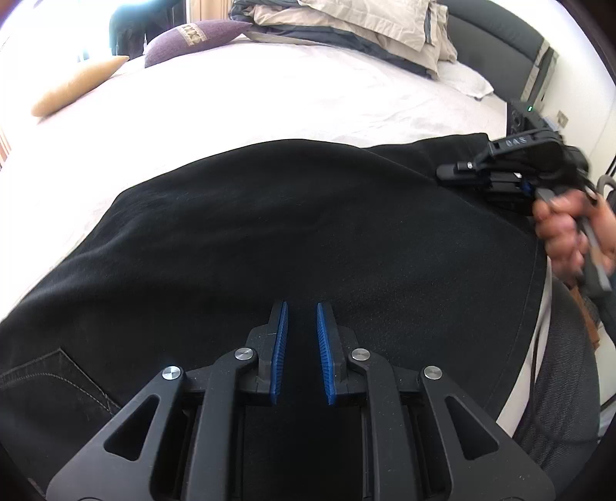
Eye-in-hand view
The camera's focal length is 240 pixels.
camera to the surface at (398,337) distance pls
The surface at (398,337) sits about 131 mm away.
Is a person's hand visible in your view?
Yes, a hand is visible at the right side, holding a device.
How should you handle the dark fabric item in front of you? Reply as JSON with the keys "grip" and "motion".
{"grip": "pinch an edge of the fabric gently between the jaws", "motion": "lift and move slowly so it doesn't bunch up or snag"}
So how far away from us is the surface at (400,206) in this picture?
Somewhere near 182 mm.
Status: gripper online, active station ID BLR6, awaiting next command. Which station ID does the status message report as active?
The active station ID is BLR6.
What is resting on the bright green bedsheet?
The bedsheet is white, not bright green, and a black garment is lying on it along with some cushions and bedding.
